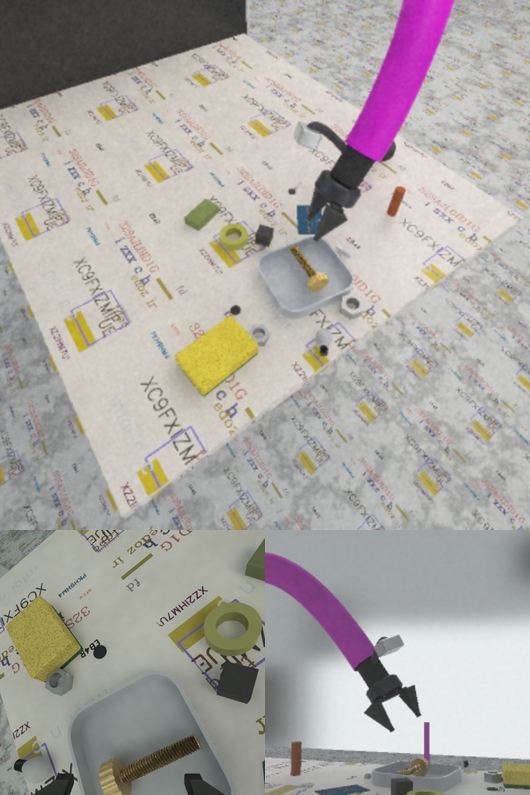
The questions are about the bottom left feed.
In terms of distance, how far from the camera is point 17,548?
1.658 meters

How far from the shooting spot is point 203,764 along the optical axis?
216 millimetres

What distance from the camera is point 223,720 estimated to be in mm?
225

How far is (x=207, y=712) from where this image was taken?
9.16 inches

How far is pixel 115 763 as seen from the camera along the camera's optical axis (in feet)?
0.721

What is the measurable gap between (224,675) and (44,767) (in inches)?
8.83

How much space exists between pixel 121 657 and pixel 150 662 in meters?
0.041

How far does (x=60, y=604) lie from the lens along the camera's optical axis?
362 millimetres

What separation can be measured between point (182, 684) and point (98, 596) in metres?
0.189

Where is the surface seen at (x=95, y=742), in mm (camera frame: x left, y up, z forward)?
(44, -95, 261)

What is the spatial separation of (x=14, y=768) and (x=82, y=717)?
0.339 feet

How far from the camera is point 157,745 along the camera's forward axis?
0.774 feet

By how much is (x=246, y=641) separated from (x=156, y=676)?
0.328 ft

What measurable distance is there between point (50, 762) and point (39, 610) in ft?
0.694

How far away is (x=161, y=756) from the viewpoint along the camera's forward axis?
206mm

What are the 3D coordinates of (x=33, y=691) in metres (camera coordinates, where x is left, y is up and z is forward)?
(0.144, -0.043, 0.321)

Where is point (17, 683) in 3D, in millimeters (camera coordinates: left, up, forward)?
(177, -33, 338)

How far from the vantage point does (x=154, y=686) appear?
0.847 feet
